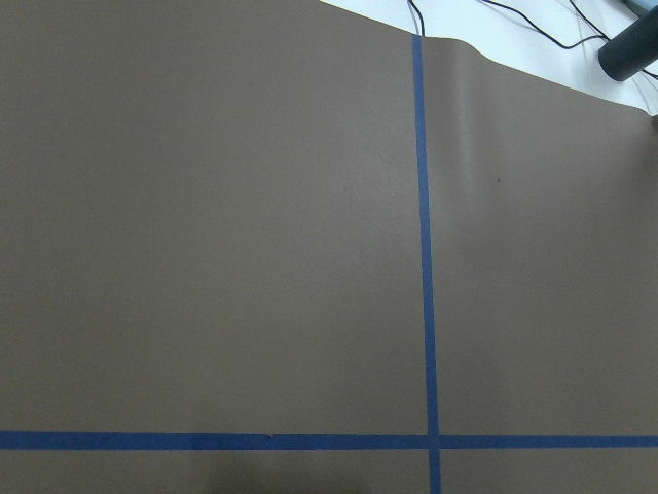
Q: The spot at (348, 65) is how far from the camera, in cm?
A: 45.2 centimeters from the camera.
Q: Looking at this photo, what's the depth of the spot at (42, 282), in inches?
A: I'd say 12.0 inches.
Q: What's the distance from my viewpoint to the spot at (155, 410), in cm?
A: 30.8 centimeters from the camera.
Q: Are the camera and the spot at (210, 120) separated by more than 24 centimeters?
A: yes
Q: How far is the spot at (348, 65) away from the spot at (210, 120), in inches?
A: They're about 5.9 inches apart.
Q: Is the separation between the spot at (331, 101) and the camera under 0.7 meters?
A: yes
